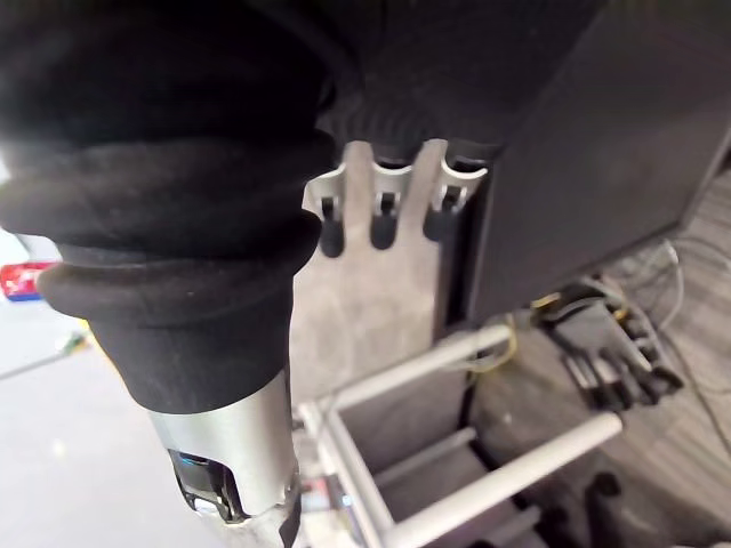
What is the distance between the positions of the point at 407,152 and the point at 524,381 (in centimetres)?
118.9

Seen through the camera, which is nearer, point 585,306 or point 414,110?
point 414,110

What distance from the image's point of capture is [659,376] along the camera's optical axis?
724 millimetres

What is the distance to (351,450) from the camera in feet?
2.968

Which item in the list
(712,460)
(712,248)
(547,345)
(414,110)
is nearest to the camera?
(414,110)

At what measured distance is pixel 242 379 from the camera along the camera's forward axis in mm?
63

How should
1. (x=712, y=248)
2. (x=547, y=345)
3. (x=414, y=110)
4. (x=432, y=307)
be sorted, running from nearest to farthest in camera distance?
(x=414, y=110) → (x=432, y=307) → (x=712, y=248) → (x=547, y=345)

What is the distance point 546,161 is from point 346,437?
852 millimetres

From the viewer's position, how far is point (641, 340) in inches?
29.14

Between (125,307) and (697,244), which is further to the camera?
(697,244)

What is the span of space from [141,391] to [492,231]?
0.924ft

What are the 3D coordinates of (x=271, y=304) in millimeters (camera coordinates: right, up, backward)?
(-16, -3, -63)

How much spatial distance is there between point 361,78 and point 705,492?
3.709ft

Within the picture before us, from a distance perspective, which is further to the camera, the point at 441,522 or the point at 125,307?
the point at 441,522

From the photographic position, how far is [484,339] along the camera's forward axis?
1100mm

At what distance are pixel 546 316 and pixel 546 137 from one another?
29.86 inches

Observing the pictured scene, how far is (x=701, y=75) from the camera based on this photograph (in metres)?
0.320

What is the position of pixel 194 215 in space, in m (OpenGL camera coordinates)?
(-0.022, 0.010, -0.047)

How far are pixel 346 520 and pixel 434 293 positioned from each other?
0.759 meters

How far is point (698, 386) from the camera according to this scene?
67.5cm

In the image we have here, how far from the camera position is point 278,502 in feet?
0.245

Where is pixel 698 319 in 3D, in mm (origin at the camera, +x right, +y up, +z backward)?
(635, -61, -634)

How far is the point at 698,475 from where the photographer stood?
2.416 ft
